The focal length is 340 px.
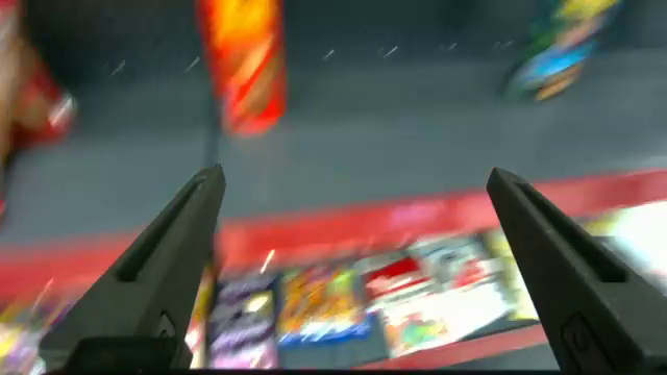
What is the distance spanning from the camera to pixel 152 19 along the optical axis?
1.426 ft

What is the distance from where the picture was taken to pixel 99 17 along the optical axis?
0.424 metres

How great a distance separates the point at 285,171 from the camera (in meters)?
0.331

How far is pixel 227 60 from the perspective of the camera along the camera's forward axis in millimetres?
342

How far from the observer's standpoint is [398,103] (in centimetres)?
43.8

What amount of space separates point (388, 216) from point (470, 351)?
1.582ft

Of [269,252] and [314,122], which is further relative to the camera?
[314,122]

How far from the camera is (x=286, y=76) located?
1.579ft

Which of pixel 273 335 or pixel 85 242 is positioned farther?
pixel 273 335

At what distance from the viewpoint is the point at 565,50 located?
419 mm

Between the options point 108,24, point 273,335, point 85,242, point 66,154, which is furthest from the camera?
point 273,335

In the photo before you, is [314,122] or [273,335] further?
[273,335]

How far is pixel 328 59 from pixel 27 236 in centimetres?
41.1

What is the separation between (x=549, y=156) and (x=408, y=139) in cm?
15.1

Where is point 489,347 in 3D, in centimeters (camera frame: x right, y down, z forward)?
(29.6, 29.0, 65.1)

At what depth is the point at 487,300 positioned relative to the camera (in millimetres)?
670

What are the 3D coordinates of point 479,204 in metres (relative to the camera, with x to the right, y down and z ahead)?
(0.139, 0.009, 0.324)

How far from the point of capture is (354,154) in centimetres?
35.4

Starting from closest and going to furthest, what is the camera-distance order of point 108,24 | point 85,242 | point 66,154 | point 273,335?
point 85,242 → point 66,154 → point 108,24 → point 273,335

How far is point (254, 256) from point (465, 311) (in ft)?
1.679

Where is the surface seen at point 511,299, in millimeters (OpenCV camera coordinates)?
(358, 210, 689)

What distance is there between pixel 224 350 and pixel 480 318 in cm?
47.5

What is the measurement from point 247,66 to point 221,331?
470 millimetres
